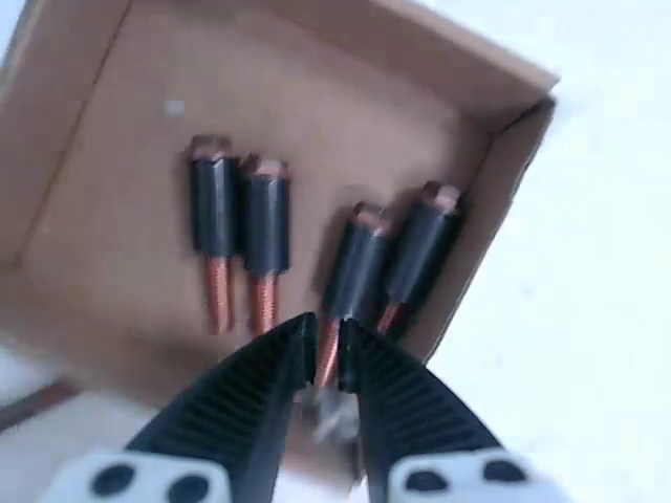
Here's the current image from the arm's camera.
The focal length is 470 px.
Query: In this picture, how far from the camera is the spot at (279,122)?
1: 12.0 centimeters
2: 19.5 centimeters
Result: 2: 19.5 centimeters
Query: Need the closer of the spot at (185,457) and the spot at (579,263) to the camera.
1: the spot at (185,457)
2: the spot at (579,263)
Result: 1: the spot at (185,457)
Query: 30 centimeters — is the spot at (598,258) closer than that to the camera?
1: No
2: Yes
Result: 2: Yes
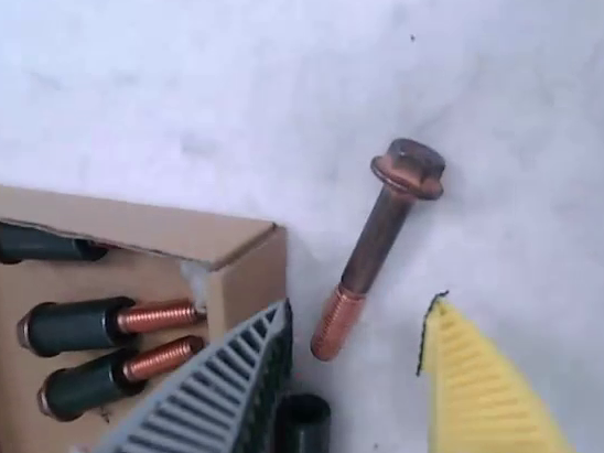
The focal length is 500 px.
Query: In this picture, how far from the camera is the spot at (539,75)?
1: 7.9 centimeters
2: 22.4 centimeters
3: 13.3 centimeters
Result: 3: 13.3 centimeters
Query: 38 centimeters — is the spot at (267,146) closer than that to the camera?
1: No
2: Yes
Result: 2: Yes
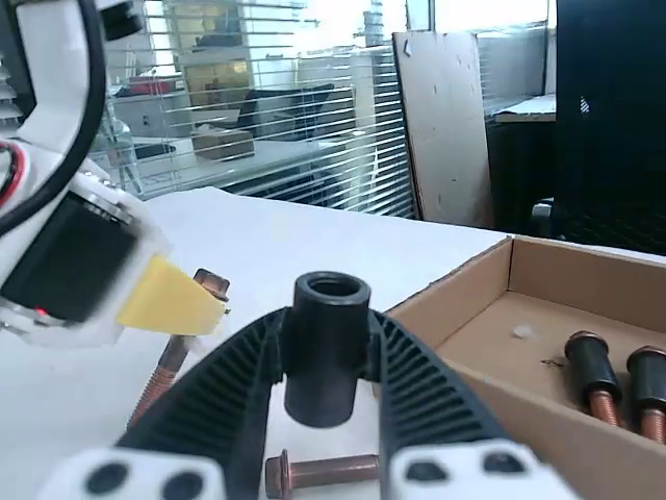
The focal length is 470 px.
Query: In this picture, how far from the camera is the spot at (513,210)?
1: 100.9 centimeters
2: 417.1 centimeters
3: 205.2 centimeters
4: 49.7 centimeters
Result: 3: 205.2 centimeters
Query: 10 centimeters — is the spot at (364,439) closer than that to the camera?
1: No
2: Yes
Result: 1: No
